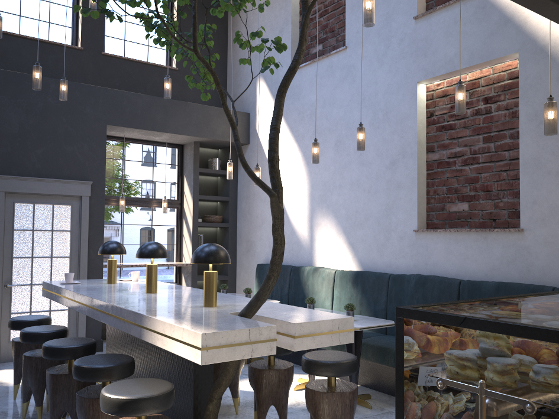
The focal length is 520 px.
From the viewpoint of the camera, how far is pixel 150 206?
321 inches

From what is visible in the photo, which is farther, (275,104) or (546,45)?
(546,45)

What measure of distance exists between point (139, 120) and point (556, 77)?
518cm

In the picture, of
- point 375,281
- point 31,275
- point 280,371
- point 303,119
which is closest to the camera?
point 280,371

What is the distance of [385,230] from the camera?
5.91 m

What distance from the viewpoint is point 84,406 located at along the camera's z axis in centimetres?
315

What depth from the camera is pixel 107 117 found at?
23.2 ft

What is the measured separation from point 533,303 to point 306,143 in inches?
220

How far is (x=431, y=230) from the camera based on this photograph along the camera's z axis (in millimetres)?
5356

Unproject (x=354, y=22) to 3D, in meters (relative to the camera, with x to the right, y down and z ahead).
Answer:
(0.93, -2.30, 6.47)

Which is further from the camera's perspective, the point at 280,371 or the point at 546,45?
the point at 546,45

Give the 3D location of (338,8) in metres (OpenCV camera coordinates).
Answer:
(0.78, -2.66, 6.96)

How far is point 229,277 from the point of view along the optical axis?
27.7 feet

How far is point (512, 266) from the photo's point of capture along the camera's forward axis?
4.65 meters

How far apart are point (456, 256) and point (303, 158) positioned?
9.06 feet

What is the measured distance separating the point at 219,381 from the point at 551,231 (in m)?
3.02

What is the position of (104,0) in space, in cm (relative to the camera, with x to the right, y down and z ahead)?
(-80, -95, 242)

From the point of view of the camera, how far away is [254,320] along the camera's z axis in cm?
288

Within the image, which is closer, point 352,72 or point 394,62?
point 394,62

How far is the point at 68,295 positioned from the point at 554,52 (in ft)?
15.1

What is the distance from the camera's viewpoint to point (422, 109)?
566 centimetres

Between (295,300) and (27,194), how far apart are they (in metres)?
3.59

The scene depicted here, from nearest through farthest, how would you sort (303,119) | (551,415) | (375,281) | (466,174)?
(551,415), (466,174), (375,281), (303,119)
